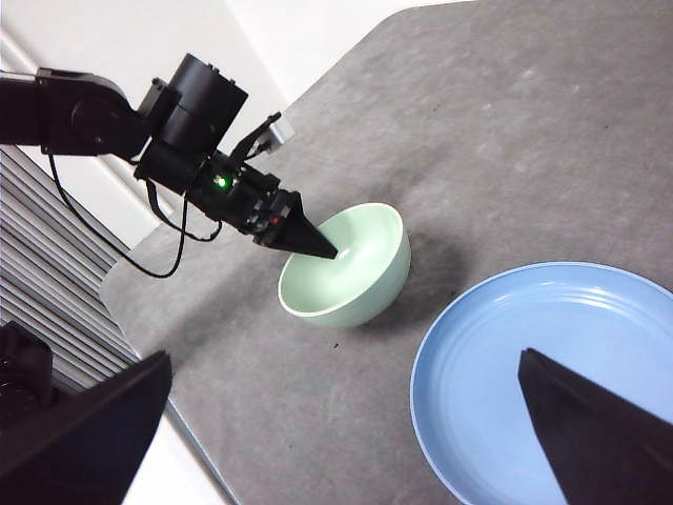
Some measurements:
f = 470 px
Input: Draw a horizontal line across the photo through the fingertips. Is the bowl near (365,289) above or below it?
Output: Above.
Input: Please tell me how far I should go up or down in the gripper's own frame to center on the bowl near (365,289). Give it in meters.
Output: down 0.097
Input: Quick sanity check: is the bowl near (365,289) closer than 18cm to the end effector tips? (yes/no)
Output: No.
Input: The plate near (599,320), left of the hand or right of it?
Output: right
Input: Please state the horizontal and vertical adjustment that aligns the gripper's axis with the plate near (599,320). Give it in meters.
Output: right 0.186 and down 0.101
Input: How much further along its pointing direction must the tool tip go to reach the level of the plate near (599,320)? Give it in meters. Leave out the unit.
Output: 0.202
